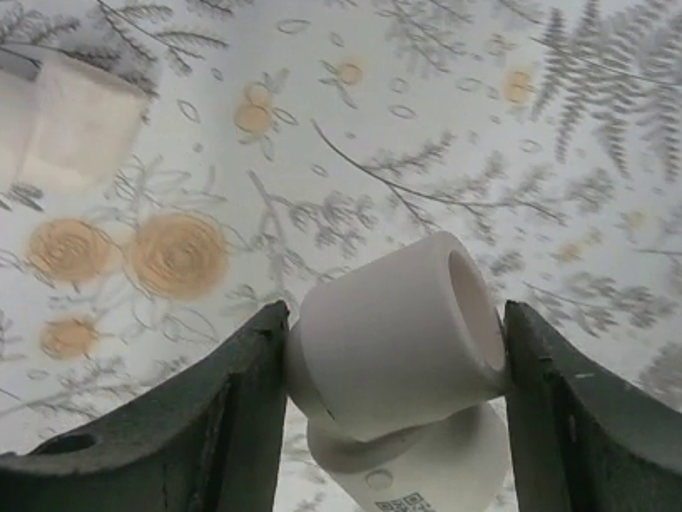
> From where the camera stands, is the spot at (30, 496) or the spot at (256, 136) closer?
spot at (30, 496)
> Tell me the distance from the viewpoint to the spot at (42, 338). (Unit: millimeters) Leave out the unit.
278
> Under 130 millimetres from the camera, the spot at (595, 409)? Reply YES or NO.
YES
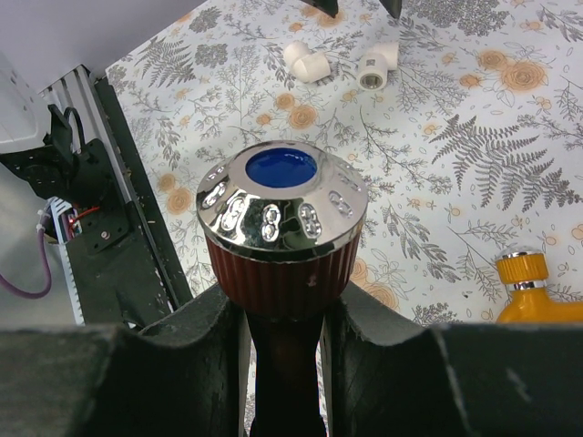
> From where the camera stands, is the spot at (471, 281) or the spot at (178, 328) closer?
spot at (178, 328)
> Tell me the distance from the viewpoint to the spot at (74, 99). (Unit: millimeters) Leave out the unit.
642
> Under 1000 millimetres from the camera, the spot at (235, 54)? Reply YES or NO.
YES
